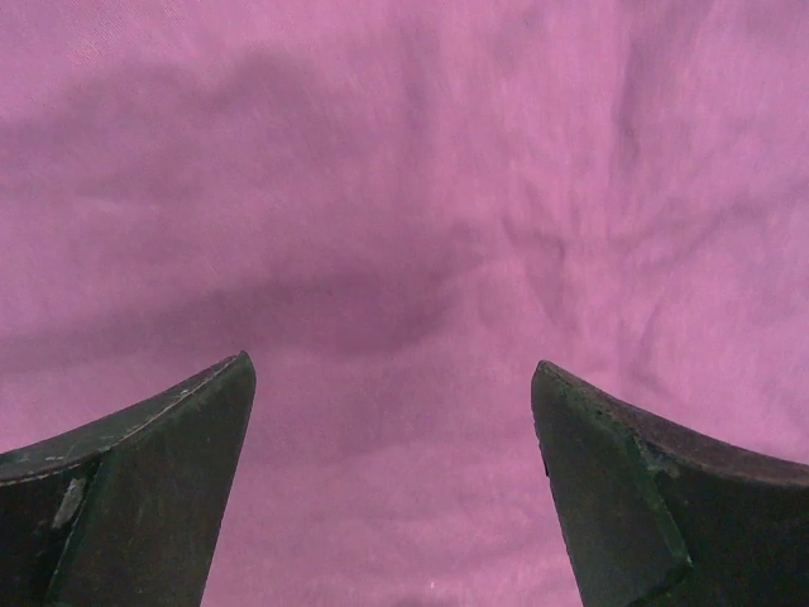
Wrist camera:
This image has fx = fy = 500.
Is the large purple cloth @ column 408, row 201 beyond where the jaws end up after a 10 cm advance along their pointing direction?
Answer: no
